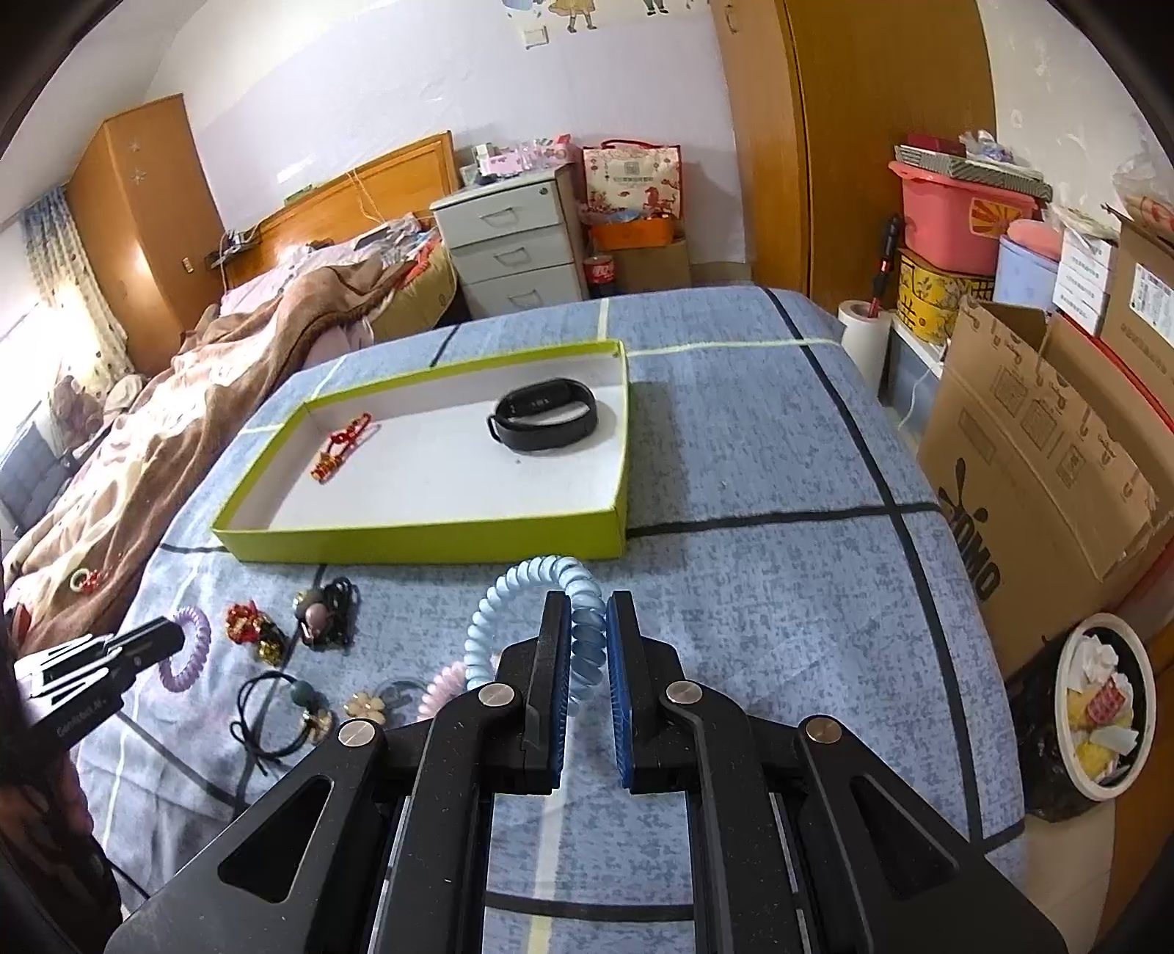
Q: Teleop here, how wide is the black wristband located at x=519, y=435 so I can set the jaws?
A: Roughly 6.9 cm.
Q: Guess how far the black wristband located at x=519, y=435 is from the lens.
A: 25.3 cm, roughly.
